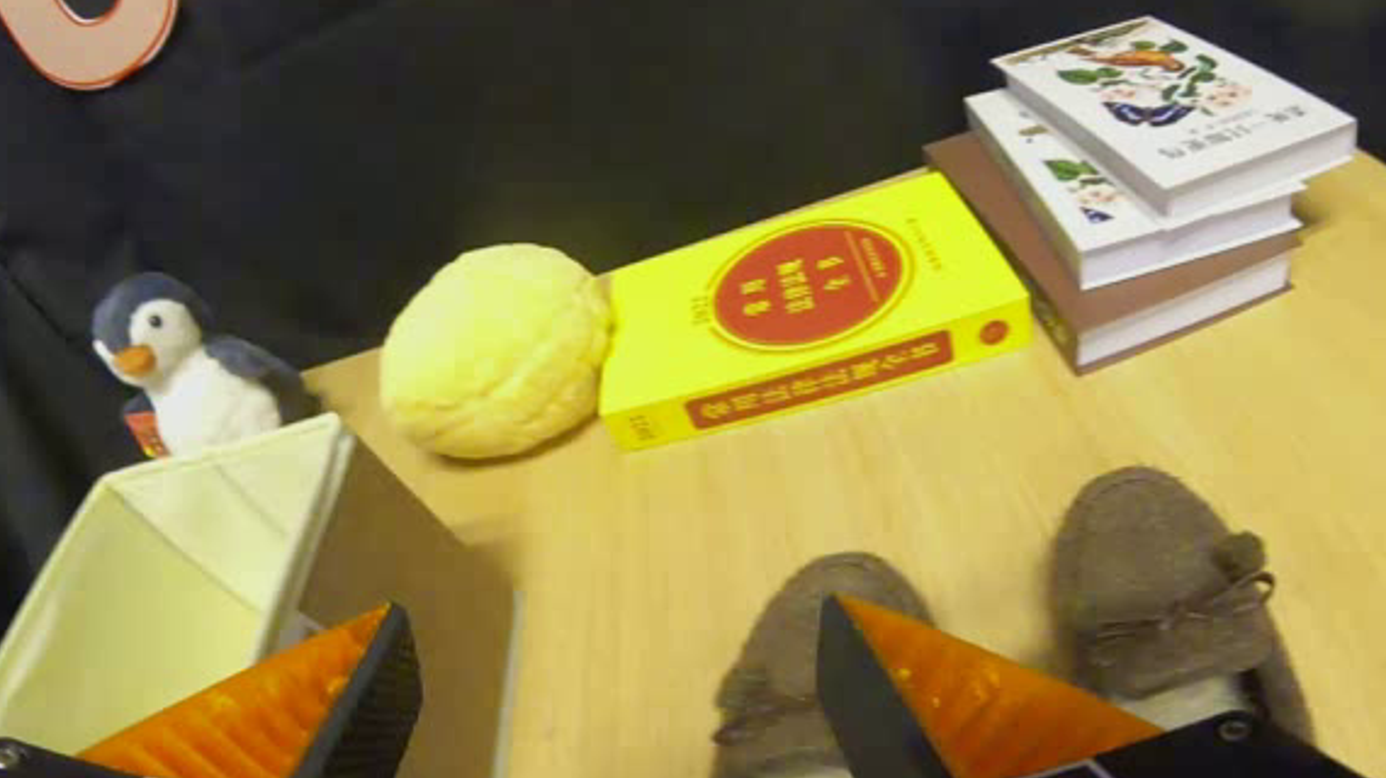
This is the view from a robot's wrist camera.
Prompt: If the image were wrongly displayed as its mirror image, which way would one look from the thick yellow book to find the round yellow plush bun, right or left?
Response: right

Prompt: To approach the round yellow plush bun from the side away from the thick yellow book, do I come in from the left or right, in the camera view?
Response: left

